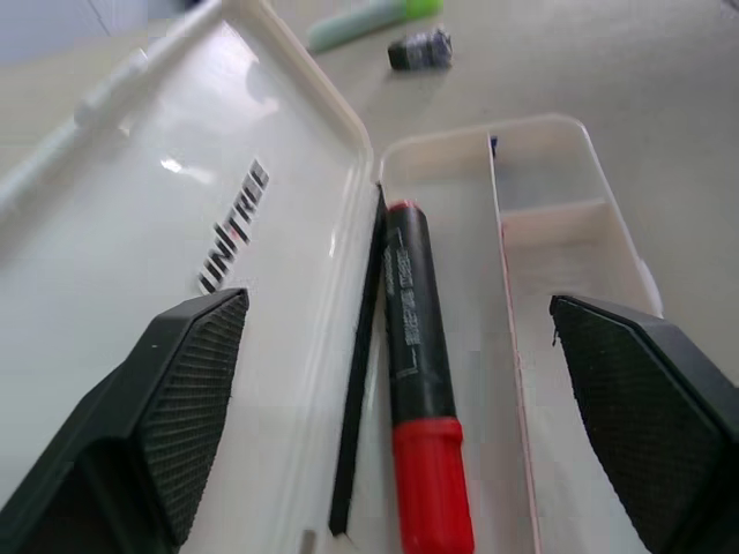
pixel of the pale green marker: column 366, row 20
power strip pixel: not found
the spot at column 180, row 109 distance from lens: 5.0 inches
